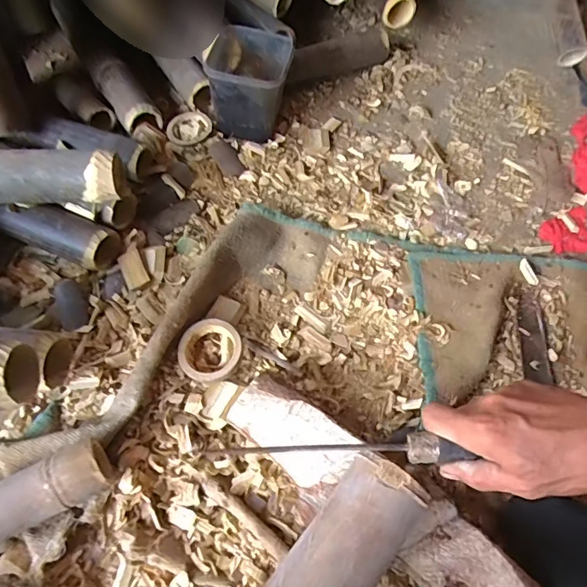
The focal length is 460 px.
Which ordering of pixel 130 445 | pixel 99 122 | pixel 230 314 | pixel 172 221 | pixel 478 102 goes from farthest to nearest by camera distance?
pixel 478 102 → pixel 99 122 → pixel 172 221 → pixel 230 314 → pixel 130 445

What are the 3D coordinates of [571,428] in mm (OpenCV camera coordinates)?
(199, 97, 331)

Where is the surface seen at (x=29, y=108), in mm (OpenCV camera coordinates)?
(-394, -275, 688)

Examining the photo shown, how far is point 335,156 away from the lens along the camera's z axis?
2.409 ft

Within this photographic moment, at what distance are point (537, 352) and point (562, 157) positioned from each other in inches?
14.18

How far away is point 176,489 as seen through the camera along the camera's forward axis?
48.1cm

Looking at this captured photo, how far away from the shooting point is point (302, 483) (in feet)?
1.48

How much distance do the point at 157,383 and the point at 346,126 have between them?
51.6cm

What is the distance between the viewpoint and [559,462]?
1.074 feet

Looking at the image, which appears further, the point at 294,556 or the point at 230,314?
the point at 230,314

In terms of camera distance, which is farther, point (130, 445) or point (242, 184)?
point (242, 184)

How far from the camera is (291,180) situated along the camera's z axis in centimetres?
70.1

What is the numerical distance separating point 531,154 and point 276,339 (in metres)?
0.52

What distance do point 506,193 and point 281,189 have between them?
343mm

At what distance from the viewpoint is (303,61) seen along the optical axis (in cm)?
77.3

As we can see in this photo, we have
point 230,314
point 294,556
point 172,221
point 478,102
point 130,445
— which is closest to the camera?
point 294,556

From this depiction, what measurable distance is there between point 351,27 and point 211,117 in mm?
381

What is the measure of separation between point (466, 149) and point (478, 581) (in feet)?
1.99

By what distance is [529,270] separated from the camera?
623mm

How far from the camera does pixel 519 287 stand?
2.015 ft

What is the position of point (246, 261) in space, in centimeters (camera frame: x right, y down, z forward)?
(-6.3, -4.2, 61.6)

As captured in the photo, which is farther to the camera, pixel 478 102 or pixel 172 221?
pixel 478 102

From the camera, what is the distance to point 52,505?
1.401 feet
